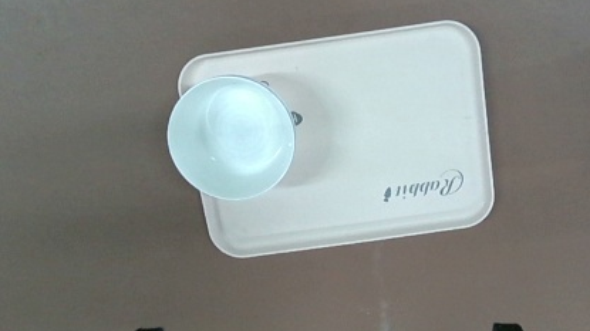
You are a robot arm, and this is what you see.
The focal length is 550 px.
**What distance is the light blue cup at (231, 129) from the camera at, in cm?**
Around 55.5 centimeters

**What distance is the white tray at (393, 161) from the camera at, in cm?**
Around 58.3 centimeters

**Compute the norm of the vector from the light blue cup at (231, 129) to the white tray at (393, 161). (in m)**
Around 0.170 meters

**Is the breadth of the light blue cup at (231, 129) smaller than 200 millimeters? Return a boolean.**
True

